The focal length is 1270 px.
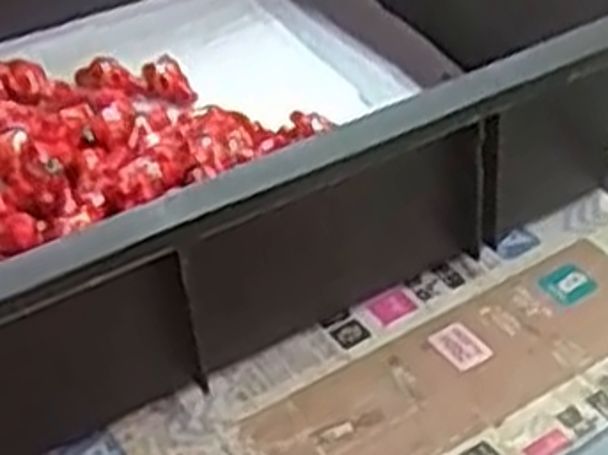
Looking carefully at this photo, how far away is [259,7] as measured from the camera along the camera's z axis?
711 mm

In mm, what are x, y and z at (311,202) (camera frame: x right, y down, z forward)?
(3, -8, 433)

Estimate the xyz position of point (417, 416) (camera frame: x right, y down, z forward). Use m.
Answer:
(0.041, 0.068, 0.456)

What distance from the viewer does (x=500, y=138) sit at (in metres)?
0.469

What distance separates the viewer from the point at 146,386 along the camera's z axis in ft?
1.518

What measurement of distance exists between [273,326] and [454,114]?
10.6cm

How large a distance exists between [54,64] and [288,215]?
0.286m

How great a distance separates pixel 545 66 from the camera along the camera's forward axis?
461mm

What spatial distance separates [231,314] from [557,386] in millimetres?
122

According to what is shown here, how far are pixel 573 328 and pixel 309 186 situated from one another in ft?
0.417

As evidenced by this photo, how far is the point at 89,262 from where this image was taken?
15.81 inches

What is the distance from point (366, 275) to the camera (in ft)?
1.607

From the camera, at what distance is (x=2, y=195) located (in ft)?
1.710

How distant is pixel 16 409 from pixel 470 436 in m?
0.155

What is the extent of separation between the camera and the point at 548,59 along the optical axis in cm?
46.2

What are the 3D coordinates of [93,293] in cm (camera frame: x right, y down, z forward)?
(-6.6, 2.1, 40.8)

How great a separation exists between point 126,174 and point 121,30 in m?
0.202

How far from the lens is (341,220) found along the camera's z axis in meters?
0.449
